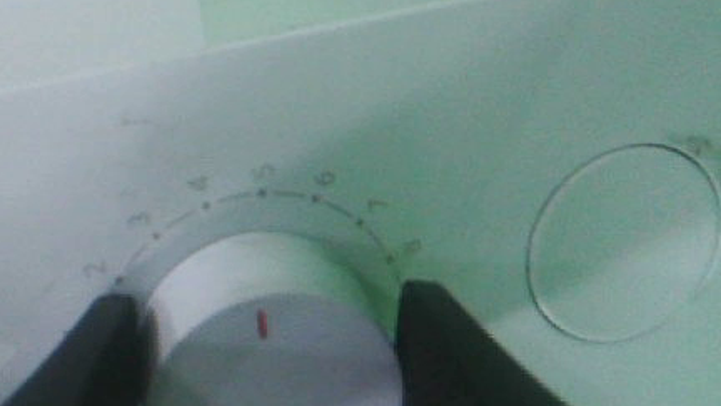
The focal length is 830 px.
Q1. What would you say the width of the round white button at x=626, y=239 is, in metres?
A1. 0.035

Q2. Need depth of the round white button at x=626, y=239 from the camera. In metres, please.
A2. 0.135

